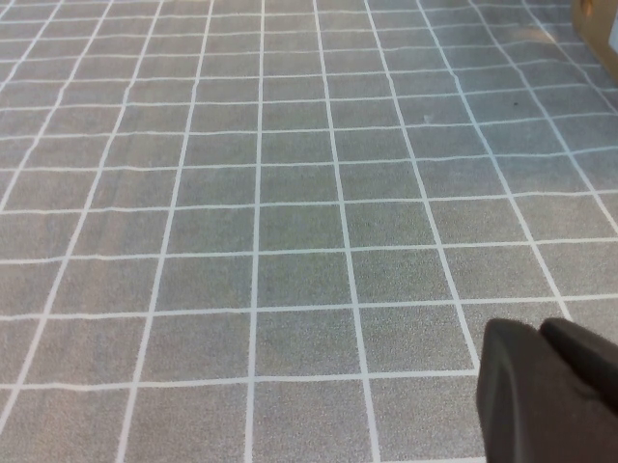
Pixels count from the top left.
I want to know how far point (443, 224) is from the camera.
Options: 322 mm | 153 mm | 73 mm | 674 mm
322 mm
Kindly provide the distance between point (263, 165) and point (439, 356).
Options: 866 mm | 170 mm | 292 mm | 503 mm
170 mm
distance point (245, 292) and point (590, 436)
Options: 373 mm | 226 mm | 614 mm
226 mm
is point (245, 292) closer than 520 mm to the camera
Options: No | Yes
Yes
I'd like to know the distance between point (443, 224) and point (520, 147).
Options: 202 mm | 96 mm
96 mm
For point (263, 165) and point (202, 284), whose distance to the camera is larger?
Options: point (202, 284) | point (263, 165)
point (263, 165)
